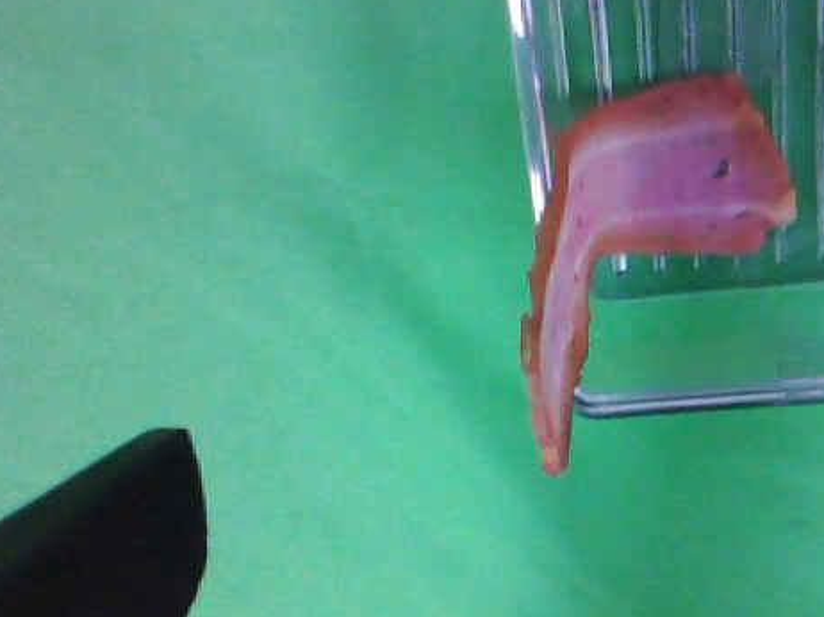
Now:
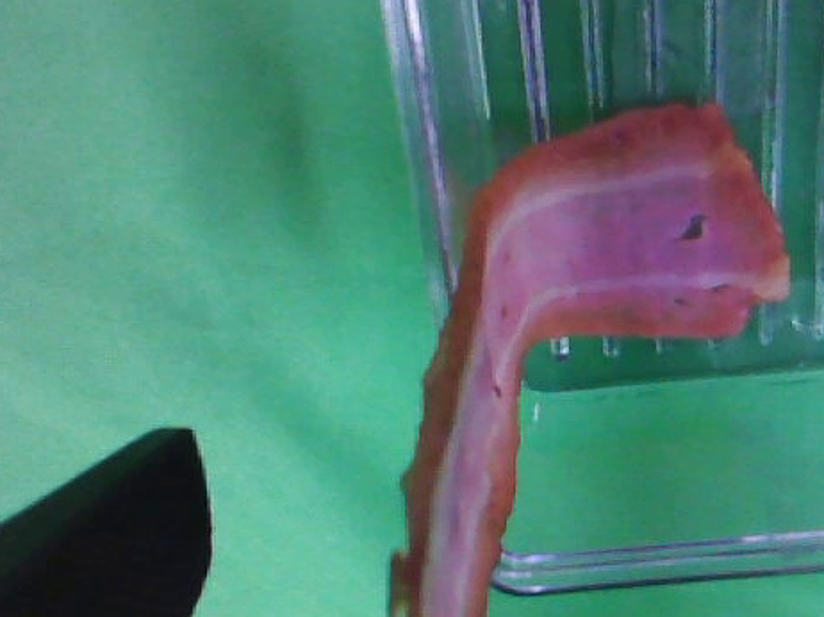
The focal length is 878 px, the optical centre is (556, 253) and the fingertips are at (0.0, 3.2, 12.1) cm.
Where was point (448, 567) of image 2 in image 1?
[550, 362]
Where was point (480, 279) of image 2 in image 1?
[564, 196]
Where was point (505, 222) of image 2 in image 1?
[581, 158]
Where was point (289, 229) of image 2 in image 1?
[418, 171]
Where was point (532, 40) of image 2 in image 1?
[599, 31]
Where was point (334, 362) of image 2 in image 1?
[448, 275]
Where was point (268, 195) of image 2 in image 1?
[403, 145]
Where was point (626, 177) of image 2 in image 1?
[670, 129]
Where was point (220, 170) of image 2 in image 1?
[368, 125]
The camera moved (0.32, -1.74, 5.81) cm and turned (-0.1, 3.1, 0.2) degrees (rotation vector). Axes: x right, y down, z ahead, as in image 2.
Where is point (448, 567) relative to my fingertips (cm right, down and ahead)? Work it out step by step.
In image 1: (550, 362)
Lens distortion: small
Corrected for the turn = (550, 362) rotated by (0.1, -3.1, -0.2) degrees = (503, 361)
Shift in y = 361 − 567 = -206 px
Pixels from centre = 361 − 253 = 108 px
Depth = (focal length × move down − pixels from centre × move ahead) / shift = (878 × (-1.74) − 108 × 5.81) / (-206) = (-1527.72 − 627.48) / (-206) = -2155.2 / (-206) = 10.5 cm
Right of the camera = (x − centre x) × depth / focal length = (448 − 556) × 10.5 / 878 = -1.3 cm
Down from the camera = (y − centre y) × depth / focal length = (567 − 253) × 10.5 / 878 = 3.8 cm
From the fingertips = (right, down, depth) − fingertips = (-1.3, 3.8, 10.5) − (0.0, 3.2, 12.1) = (-1.3, 0.6, -1.6) cm
If I closed now, would that point be between the fingertips? yes
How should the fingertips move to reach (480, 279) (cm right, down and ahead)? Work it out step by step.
In image 1: (564, 196)
Lens distortion: small
Corrected for the turn = (564, 196) rotated by (0.1, -3.1, -0.2) degrees = (516, 194)
Shift in y = 194 − 279 = -85 px
Pixels from centre = 194 − 253 = -59 px
Depth = (focal length × move down − pixels from centre × move ahead) / shift = (878 × (-1.74) − (-59) × 5.81) / (-85) = (-1527.72 − (-342.79)) / (-85) = -1184.93 / (-85) = 13.9 cm
Right of the camera = (x − centre x) × depth / focal length = (480 − 556) × 13.9 / 878 = -1.2 cm
Down from the camera = (y − centre y) × depth / focal length = (279 − 253) × 13.9 / 878 = 0.4 cm
From the fingertips = (right, down, depth) − fingertips = (-1.2, 0.4, 13.9) − (0.0, 3.2, 12.1) = (-1.2, -2.8, 1.8) cm
If I closed now, would that point be between the fingertips? no
